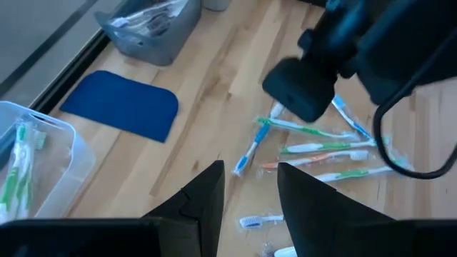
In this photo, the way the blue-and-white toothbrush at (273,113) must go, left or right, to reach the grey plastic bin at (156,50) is left.
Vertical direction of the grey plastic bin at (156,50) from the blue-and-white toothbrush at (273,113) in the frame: up
